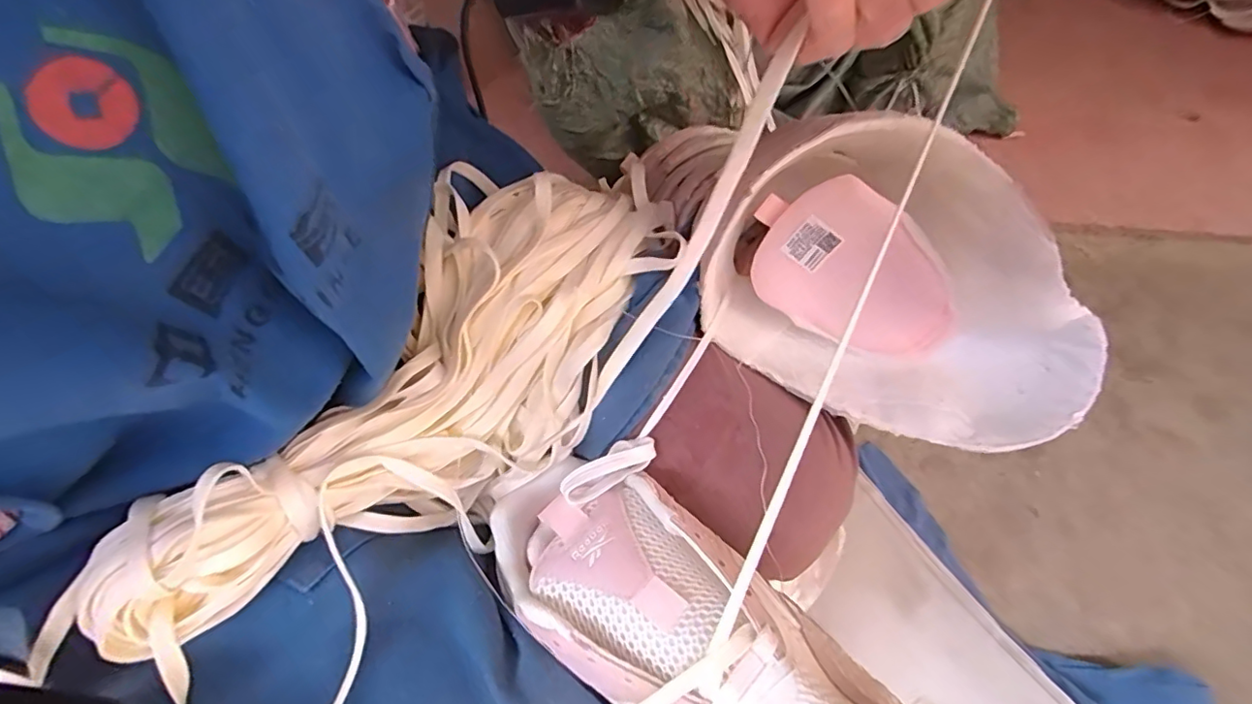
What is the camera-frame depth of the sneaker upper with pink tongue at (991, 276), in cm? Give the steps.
Edges: (704, 325), (1102, 325)
Actual span parallel to the image plane ≈ 20.5 cm
Span in pixels = 1102 − 704 = 398 px
Focal length ≈ 570 px
Distance = focal length × actual span ÷ span in pixels = 570 × 20.5 ÷ 398 = 29.4 cm
